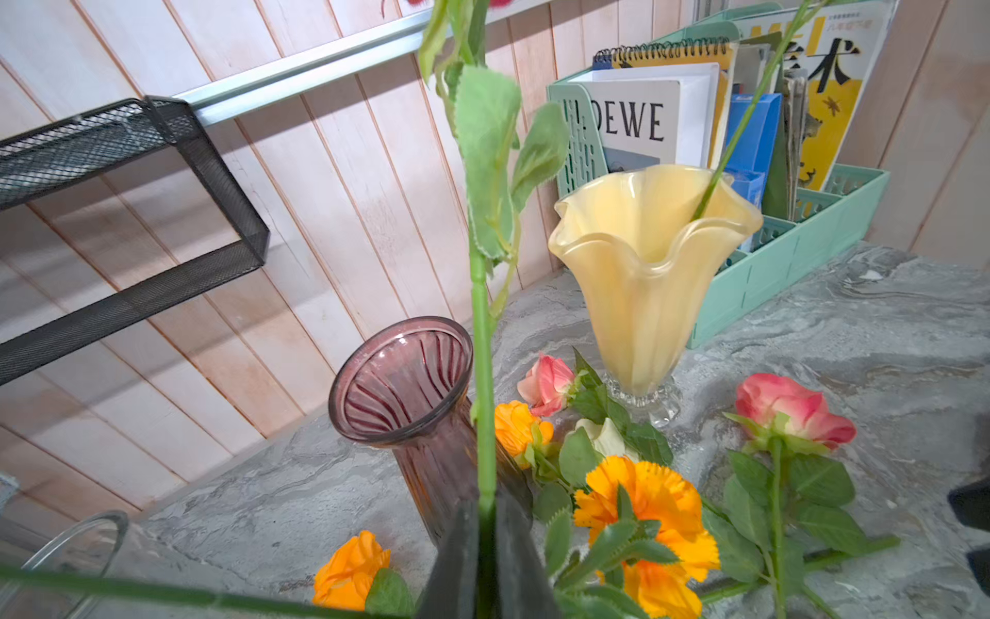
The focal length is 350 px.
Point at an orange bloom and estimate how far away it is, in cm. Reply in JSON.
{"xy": [345, 579], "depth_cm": 29.4}
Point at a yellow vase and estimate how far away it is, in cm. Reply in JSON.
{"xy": [637, 289], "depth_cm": 23.6}
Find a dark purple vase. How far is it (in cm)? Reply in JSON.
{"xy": [400, 405], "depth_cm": 24.0}
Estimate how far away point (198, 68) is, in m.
0.350
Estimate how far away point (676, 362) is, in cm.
32.6
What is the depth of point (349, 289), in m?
0.503
